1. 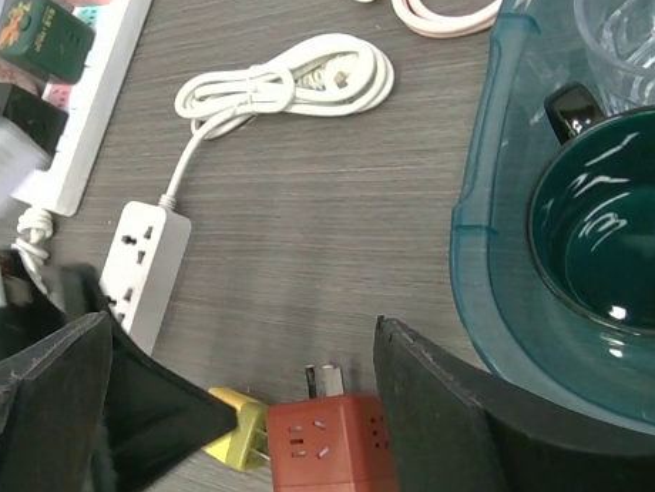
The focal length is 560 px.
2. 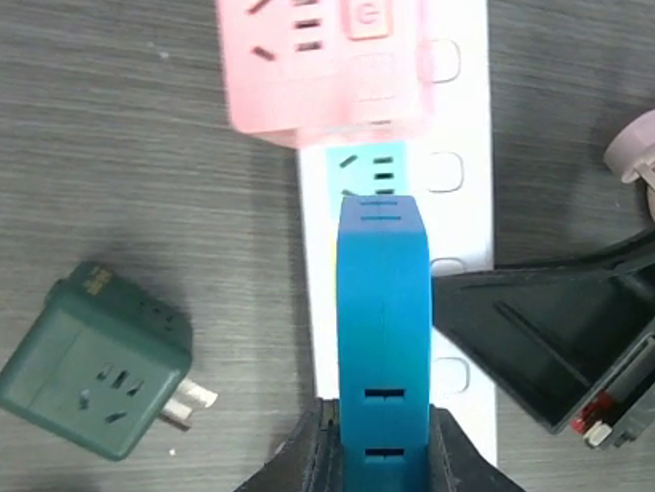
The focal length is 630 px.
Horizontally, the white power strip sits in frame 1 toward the left.
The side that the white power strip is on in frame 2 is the right.
